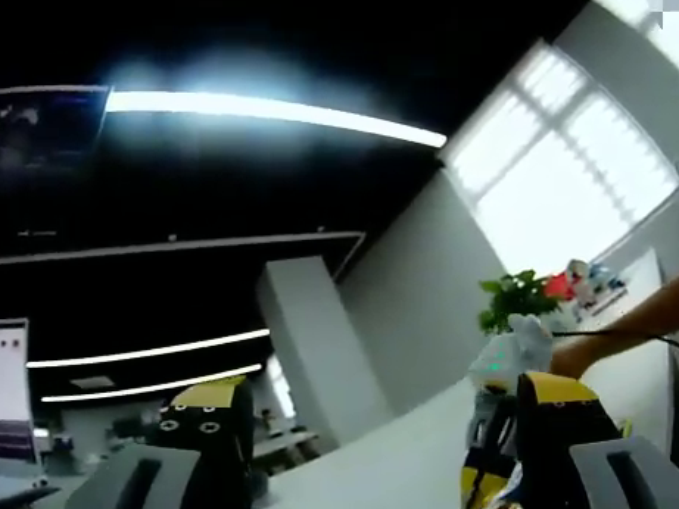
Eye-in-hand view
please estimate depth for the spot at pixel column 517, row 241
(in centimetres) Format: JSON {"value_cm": 242.8}
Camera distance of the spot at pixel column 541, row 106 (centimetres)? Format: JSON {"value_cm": 203.8}
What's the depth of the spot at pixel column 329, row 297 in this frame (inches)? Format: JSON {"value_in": 136.9}
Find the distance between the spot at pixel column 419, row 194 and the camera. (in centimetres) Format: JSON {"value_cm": 321.7}
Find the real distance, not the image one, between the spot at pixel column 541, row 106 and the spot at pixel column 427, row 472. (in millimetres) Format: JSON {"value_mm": 2782}
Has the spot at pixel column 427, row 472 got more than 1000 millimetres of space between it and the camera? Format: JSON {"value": false}
